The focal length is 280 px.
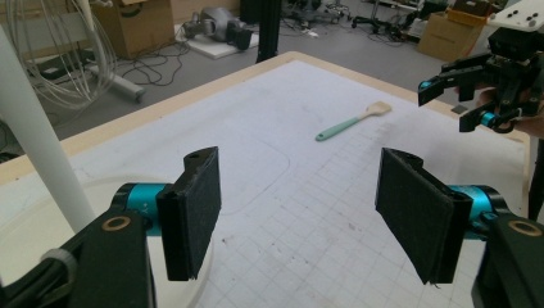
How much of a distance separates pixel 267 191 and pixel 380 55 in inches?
109.52

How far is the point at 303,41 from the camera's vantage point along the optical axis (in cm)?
283.3

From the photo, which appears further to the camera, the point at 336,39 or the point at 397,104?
the point at 336,39

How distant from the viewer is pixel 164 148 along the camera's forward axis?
1.311 ft

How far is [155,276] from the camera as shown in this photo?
0.811ft

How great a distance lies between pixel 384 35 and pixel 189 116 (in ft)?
11.278

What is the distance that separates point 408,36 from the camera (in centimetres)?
318.9

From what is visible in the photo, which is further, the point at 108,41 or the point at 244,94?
the point at 108,41

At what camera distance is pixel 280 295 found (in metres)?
0.254

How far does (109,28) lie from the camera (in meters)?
2.047

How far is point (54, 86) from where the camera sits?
67.53 inches

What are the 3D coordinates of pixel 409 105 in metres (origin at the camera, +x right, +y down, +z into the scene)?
(0.283, -0.098, 0.570)

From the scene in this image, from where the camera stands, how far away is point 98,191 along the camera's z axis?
31.2cm

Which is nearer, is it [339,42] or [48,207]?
[48,207]

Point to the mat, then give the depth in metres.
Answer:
(349, 121), 0.489 metres

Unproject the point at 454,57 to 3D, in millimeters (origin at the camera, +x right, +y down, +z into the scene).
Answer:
(1774, -935, 2681)

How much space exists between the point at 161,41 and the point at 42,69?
2.861 ft

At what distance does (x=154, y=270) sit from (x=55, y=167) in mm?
122
